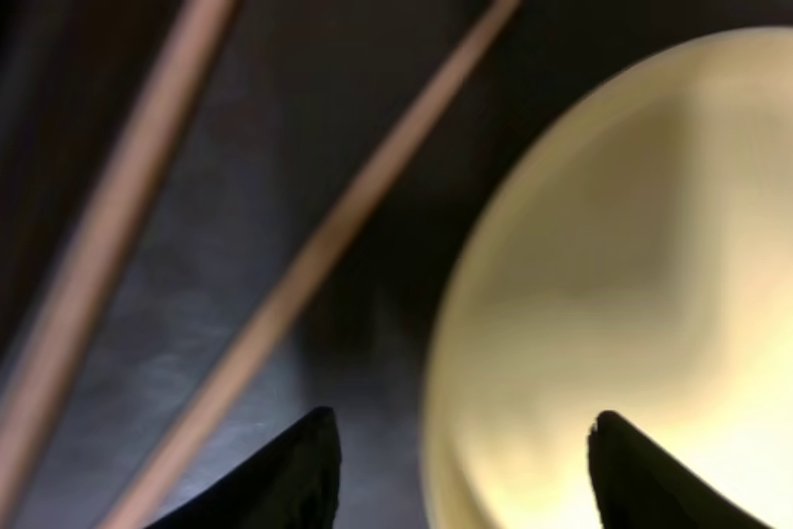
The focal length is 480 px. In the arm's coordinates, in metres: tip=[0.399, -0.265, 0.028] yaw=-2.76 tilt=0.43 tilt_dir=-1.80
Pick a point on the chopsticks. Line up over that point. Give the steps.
Chopsticks: at (310, 274)
Spot straight below the gripper: (432, 383)
Offset right in the image ≈ -0.030 m
Offset up in the image ≈ 0.029 m
Image right, in the arm's axes = (cos(yaw), sin(yaw)) = (cos(-2.76), sin(-2.76)) = (-0.928, -0.372)
Image up, in the arm's axes = (-sin(yaw), cos(yaw)) = (0.372, -0.928)
Move = offset right · image right + offset up · image up = -0.030 · (-0.928, -0.372) + 0.029 · (0.372, -0.928) = (0.039, -0.016) m
Goal = tip + move = (0.399, -0.265) + (0.039, -0.016) = (0.438, -0.281) m
Distance to move = √(0.039² + (-0.016)²) = 0.042 m
Lined up before the move (within 0.02 m)? 0.042 ≥ 0.02, so no
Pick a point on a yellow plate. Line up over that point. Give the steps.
Yellow plate: at (683, 265)
Spot straight below the gripper: (432, 383)
Offset right in the image ≈ 0.071 m
Offset up in the image ≈ 0.031 m
Image right, in the arm's axes = (cos(yaw), sin(yaw)) = (cos(-2.76), sin(-2.76)) = (-0.928, -0.372)
Image up, in the arm's axes = (-sin(yaw), cos(yaw)) = (0.372, -0.928)
Move = offset right · image right + offset up · image up = 0.071 · (-0.928, -0.372) + 0.031 · (0.372, -0.928) = (-0.054, -0.055) m
Goal = tip + move = (0.399, -0.265) + (-0.054, -0.055) = (0.345, -0.320) m
Distance to move = √((-0.054)² + (-0.055)²) = 0.077 m
Lined up before the move (within 0.02 m)? 0.077 ≥ 0.02, so no
